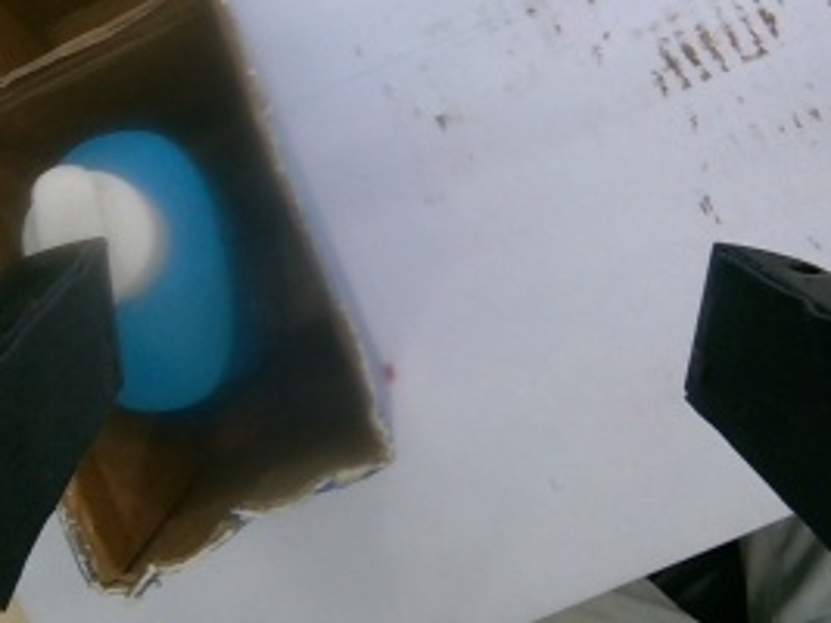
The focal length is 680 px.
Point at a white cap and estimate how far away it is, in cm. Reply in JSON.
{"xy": [91, 207], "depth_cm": 15.6}
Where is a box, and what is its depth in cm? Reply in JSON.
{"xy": [54, 23], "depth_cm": 36.0}
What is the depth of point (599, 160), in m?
0.354
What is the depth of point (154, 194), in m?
0.178
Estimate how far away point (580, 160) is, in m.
0.354
